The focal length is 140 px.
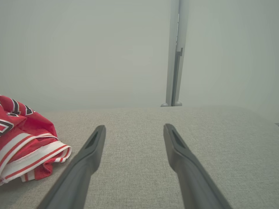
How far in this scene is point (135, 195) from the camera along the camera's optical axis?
19.4 cm

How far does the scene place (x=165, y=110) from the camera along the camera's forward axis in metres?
0.423

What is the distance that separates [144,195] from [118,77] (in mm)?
563

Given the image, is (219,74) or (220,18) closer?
(220,18)

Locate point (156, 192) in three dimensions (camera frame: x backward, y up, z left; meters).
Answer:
(-0.199, -0.121, -0.023)

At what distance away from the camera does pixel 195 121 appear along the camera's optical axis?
14.11 inches

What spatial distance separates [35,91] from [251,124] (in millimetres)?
860

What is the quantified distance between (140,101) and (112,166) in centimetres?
53.3

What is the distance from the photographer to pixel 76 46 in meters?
0.609

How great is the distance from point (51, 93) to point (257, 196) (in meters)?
0.798

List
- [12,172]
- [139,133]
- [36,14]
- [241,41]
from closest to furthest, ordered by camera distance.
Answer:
[12,172] < [139,133] < [36,14] < [241,41]

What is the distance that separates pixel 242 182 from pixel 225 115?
0.213m

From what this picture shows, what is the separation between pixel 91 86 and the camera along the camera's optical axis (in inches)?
27.41

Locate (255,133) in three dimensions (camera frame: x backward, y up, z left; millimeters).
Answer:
(-312, -62, -247)

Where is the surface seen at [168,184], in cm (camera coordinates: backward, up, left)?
(-20.8, -11.5, -4.2)

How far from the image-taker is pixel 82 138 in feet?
0.983

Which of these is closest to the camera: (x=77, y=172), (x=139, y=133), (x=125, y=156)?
(x=77, y=172)

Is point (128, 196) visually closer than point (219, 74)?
Yes

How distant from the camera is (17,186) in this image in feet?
0.661

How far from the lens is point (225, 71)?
69.6 centimetres

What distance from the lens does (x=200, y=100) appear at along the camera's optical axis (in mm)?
767

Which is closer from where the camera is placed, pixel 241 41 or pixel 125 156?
pixel 125 156

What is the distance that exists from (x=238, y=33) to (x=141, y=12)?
0.421 m
